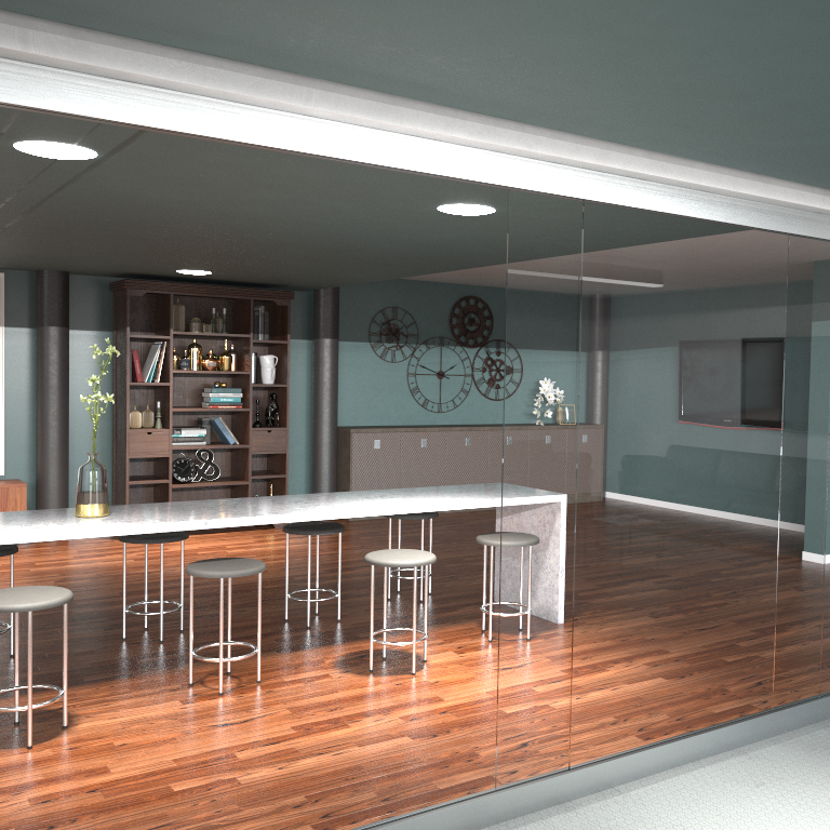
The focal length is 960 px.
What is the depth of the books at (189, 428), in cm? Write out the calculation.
Edges: (172, 428), (205, 428)
Physical size ≈ 26.4 cm
Size in the image = 205 − 172 = 33 px
Depth = focal length × physical size / size in the image = 960 × 26.4 / 33 = 768.0 cm
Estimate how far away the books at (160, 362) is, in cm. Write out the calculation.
Edges: (164, 341), (158, 383)
Physical size ≈ 33.0 cm
Size in the image = √((164 − 158)² + (383 − 341)²) = 42 px
Depth = focal length × physical size / size in the image = 960 × 33.0 / 42 = 754.3 cm
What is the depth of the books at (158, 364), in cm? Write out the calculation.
Edges: (162, 341), (156, 382)
Physical size ≈ 32.5 cm
Size in the image = √((162 − 156)² + (382 − 341)²) = 41 px
Depth = focal length × physical size / size in the image = 960 × 32.5 / 41 = 761.0 cm
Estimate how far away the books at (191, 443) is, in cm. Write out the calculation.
Edges: (171, 443), (206, 441)
Physical size ≈ 27.8 cm
Size in the image = √((206 − 171)² + (443 − 441)²) = 35 px
Depth = focal length × physical size / size in the image = 960 × 27.8 / 35 = 762.5 cm
